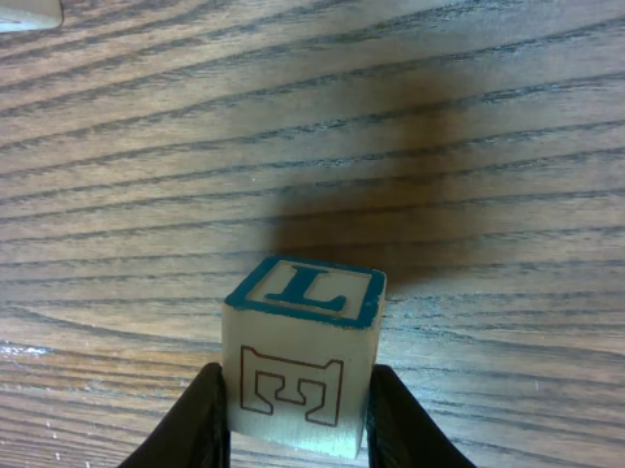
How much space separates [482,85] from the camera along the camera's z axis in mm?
94

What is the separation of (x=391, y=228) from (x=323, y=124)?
0.03 meters

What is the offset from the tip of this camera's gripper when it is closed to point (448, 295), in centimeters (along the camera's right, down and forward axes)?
(3.6, -1.8, 1.7)

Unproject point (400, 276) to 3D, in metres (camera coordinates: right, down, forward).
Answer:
(0.023, 0.011, 0.112)

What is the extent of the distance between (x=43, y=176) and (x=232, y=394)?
0.09 m

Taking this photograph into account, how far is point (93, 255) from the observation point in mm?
129

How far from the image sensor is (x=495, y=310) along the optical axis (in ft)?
0.36

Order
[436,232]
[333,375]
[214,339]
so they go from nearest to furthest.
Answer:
[333,375] → [436,232] → [214,339]

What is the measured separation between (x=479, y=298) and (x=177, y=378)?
97 millimetres

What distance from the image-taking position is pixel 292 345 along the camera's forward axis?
3.18 inches

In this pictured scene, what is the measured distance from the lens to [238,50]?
0.10 meters

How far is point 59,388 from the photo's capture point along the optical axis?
0.493 ft

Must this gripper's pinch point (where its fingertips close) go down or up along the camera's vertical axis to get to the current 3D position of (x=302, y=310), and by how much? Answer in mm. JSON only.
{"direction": "up", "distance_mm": 20}

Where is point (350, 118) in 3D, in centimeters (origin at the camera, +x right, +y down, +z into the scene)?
(0.9, -2.8, 10.2)

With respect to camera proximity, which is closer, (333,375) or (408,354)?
(333,375)

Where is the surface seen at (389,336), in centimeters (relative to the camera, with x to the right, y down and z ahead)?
(2.2, 2.8, 11.8)

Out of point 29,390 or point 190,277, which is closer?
point 190,277

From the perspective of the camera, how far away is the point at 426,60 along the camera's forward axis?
0.10 metres

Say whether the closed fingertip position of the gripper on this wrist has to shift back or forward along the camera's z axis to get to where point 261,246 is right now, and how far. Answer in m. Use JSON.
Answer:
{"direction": "forward", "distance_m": 0.023}

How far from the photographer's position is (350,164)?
0.345 ft

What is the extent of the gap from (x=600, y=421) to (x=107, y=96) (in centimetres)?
16.0

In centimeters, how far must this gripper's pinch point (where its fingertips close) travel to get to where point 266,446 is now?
6.0

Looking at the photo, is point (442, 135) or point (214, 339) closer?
point (442, 135)

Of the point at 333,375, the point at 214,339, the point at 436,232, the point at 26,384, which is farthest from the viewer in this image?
the point at 26,384

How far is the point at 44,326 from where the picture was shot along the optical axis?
0.466 feet

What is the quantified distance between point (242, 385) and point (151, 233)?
0.06 meters

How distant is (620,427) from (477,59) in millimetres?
105
